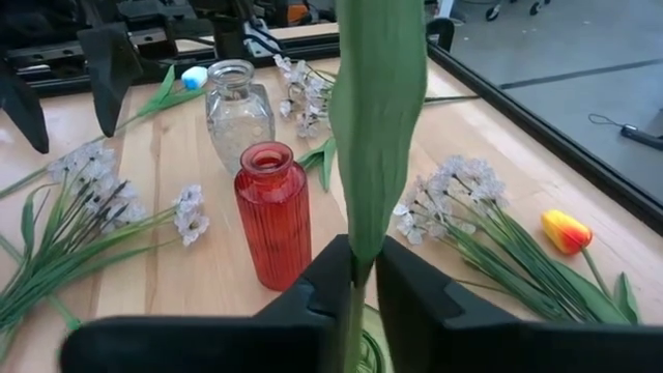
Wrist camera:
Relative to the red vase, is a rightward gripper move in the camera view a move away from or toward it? Away from.
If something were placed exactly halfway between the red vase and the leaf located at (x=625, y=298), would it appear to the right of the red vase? Yes.
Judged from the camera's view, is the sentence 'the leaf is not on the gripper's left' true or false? True.
